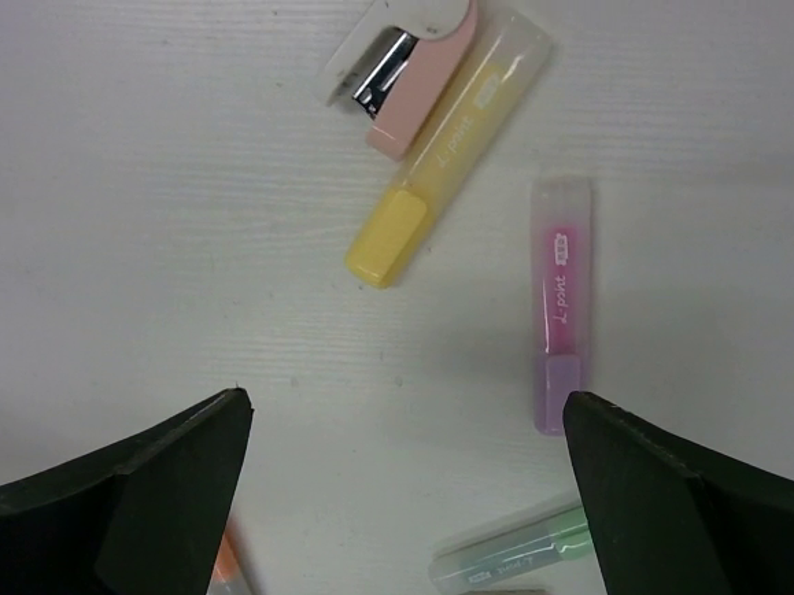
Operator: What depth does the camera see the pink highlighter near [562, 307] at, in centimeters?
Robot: 22.4cm
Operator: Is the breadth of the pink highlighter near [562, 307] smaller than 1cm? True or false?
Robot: False
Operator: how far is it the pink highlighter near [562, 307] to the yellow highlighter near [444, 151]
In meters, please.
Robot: 0.080m
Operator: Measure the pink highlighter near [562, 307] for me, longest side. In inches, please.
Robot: 4.4in
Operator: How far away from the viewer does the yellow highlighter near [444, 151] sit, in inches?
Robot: 8.0in
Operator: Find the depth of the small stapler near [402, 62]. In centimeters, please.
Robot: 18.7cm
